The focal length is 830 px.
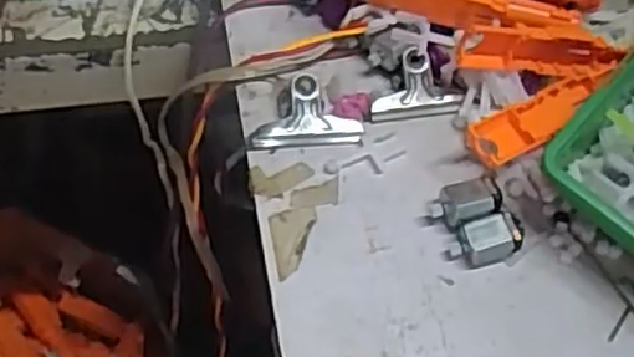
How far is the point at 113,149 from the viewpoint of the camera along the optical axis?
812 mm

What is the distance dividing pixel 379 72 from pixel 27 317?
0.511m

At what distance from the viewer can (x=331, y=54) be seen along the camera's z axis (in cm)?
44.0

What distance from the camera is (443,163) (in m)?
0.411

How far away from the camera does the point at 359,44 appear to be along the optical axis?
0.439 meters

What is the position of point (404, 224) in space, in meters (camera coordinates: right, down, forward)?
(0.041, 0.022, 0.390)

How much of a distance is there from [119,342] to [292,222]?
1.568ft

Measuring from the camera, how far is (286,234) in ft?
1.258

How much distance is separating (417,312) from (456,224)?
1.78 inches

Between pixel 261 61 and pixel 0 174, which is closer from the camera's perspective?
pixel 261 61

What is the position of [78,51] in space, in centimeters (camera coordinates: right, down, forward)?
(-13.1, -7.0, 46.7)

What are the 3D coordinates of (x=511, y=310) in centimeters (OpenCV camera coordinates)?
(8.7, 5.9, 37.0)

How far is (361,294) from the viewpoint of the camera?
1.219 ft

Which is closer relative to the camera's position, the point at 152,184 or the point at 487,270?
the point at 487,270

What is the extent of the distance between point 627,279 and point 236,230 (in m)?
0.620

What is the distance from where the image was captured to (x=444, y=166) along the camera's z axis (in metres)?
0.410

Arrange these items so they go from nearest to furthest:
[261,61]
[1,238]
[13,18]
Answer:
[261,61] → [13,18] → [1,238]

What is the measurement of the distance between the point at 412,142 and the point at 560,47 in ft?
0.293

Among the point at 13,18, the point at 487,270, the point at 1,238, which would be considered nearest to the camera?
the point at 487,270

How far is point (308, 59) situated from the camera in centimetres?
43.3

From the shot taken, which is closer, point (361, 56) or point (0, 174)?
point (361, 56)

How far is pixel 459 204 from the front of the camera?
0.383 metres

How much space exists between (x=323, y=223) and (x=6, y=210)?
18.22 inches
